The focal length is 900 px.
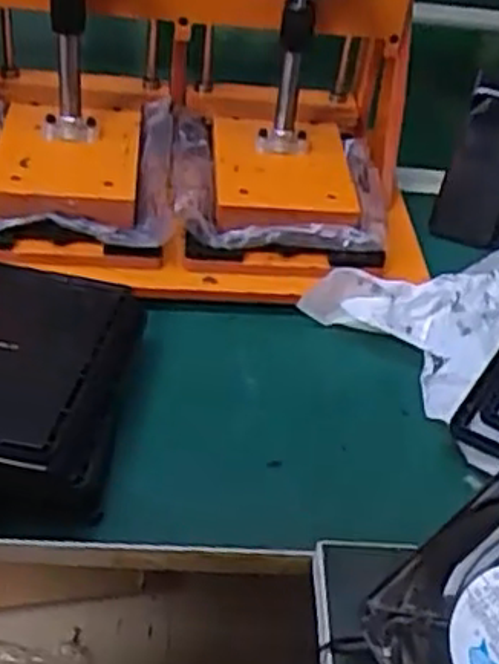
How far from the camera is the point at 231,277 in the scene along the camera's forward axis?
644 mm

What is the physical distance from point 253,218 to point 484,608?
34.9 centimetres

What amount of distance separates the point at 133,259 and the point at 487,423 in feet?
0.86

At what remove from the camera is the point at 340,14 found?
2.253 feet

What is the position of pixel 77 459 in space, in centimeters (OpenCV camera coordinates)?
(-9.2, 6.9, 48.4)

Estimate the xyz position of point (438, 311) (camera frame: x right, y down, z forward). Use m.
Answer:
(0.133, -0.014, 0.631)

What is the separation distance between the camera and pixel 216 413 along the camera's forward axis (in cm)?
56.7

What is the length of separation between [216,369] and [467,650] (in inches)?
10.77

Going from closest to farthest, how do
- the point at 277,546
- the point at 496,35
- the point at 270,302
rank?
the point at 277,546
the point at 270,302
the point at 496,35

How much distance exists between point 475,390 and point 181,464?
19.1cm

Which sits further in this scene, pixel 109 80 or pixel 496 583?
pixel 109 80

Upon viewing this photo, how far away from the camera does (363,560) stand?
1.567ft

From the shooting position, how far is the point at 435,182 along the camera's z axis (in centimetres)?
80.3

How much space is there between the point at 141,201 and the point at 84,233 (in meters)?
0.05

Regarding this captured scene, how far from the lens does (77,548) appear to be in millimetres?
482

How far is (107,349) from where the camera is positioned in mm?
545

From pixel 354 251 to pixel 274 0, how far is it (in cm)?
19.2

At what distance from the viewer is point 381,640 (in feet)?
1.33

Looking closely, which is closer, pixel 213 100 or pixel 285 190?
pixel 285 190

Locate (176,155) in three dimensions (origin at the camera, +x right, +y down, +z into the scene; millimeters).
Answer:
(-58, -141, 722)

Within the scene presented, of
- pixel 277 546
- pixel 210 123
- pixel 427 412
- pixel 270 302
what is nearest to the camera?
pixel 277 546

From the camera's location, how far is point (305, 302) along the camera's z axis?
0.64 m

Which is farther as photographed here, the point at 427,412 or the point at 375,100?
the point at 375,100
